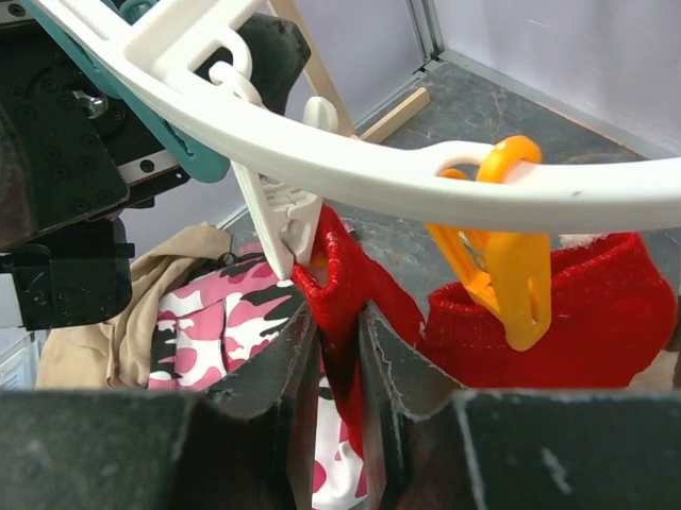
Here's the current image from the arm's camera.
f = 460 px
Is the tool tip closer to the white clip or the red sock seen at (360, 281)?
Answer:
the red sock
